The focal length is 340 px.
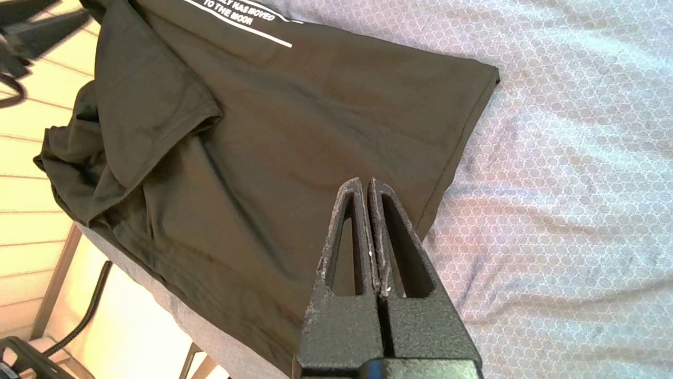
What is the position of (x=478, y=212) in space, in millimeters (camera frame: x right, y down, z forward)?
(114, 18, 269)

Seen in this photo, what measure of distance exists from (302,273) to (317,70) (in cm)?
18.8

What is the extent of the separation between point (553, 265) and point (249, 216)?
0.854ft

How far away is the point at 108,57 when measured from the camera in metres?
0.381

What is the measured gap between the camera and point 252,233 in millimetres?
319

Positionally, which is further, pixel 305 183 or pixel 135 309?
pixel 135 309

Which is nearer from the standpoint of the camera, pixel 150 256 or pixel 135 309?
pixel 150 256

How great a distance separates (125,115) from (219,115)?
111 mm

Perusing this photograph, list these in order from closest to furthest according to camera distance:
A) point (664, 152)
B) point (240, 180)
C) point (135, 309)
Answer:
1. point (664, 152)
2. point (240, 180)
3. point (135, 309)

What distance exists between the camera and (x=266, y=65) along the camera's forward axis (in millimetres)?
343

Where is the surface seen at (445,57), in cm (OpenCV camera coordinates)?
(9.0, -10.9, 27.5)

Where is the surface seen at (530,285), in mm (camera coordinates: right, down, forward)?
(146, 71, 252)

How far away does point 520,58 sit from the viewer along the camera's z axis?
0.868 feet

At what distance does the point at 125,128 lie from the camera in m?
0.367

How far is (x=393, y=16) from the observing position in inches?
11.72

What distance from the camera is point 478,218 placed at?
26.9 cm

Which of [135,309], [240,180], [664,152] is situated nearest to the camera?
[664,152]

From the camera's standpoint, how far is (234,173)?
341 millimetres

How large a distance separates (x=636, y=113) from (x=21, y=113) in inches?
54.67

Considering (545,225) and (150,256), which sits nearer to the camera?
(545,225)

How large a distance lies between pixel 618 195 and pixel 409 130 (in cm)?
15.7

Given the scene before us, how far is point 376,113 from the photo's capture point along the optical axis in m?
0.294

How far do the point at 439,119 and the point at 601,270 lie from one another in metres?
0.160
